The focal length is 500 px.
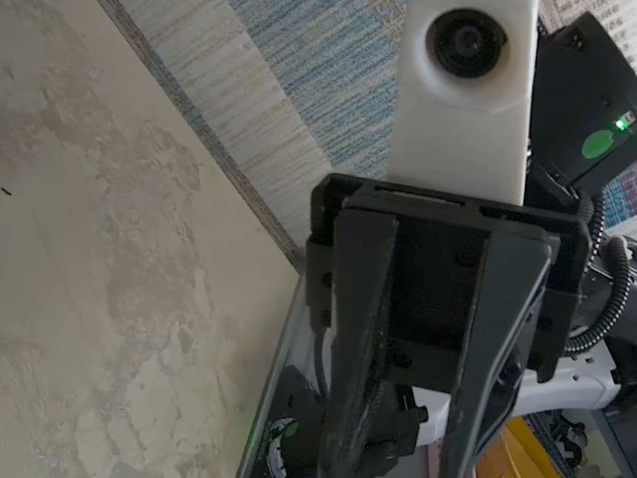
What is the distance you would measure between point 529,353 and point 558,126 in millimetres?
97

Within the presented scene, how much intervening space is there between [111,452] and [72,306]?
3.88 inches

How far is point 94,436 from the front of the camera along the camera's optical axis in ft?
1.19

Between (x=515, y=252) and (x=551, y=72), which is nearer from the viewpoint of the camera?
(x=515, y=252)

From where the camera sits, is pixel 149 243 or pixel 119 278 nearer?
pixel 119 278

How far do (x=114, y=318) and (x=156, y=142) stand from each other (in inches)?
8.25

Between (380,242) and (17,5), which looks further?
(17,5)

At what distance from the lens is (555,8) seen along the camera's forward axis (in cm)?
54.0

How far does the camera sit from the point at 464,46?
5.05 inches

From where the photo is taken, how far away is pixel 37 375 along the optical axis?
351 millimetres

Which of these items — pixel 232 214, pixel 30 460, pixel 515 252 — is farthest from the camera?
pixel 232 214

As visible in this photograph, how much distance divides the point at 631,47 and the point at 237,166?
51.5 centimetres

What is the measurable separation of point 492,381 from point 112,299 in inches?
14.15

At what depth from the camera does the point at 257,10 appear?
0.62 metres

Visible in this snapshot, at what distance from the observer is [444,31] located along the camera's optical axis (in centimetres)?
12.6

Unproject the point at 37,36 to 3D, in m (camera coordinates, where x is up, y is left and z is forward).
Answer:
(0.160, 0.230, 0.492)

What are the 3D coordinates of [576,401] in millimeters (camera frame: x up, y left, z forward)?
(-138, -233, 414)

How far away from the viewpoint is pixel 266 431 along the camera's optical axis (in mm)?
493

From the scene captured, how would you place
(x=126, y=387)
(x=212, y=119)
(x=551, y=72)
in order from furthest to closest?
(x=212, y=119) > (x=126, y=387) > (x=551, y=72)

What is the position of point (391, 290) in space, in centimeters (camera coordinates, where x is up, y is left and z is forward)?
(-1.6, -2.4, 16.3)

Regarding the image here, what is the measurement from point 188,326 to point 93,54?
0.27 meters

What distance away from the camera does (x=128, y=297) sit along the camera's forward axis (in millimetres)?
440

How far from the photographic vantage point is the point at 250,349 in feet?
1.76
